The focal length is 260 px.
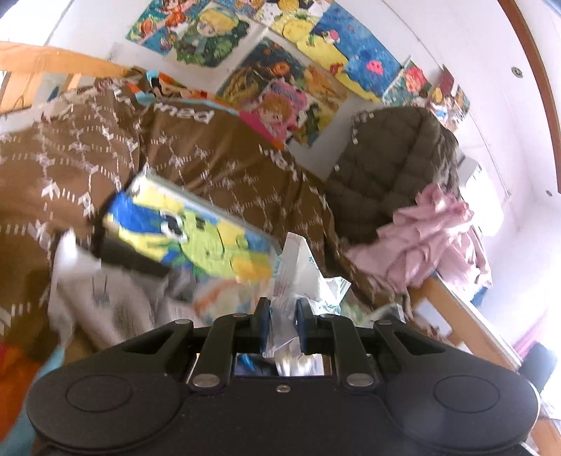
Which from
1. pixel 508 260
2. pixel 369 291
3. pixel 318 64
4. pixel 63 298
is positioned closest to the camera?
pixel 63 298

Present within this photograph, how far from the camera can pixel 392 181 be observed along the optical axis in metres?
0.916

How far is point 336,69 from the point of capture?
1070 mm

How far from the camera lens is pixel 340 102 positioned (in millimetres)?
1169

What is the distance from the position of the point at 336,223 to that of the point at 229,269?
0.594m

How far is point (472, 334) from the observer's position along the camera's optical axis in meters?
0.517

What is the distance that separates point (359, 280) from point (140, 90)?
942 mm

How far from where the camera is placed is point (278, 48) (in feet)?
3.187

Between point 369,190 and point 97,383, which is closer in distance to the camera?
point 97,383

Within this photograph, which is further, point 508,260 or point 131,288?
point 508,260

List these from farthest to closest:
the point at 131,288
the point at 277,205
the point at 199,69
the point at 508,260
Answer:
the point at 508,260 → the point at 199,69 → the point at 277,205 → the point at 131,288

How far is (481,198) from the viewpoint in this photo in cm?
150.7

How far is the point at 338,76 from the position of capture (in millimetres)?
1091

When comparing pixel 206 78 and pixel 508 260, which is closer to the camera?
pixel 206 78

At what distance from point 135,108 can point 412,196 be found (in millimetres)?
963

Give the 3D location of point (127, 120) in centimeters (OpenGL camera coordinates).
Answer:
(-39.4, 30.6, -52.4)

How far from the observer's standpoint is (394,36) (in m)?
1.020

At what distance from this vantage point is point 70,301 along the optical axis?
15.7cm

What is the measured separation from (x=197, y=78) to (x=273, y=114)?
15.58 inches

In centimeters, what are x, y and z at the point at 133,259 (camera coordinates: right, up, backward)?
(-18.7, -2.2, -28.8)

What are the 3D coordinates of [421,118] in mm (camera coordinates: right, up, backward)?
(564, 505, -877)

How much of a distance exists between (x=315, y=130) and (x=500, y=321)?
2712mm

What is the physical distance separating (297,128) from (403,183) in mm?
589
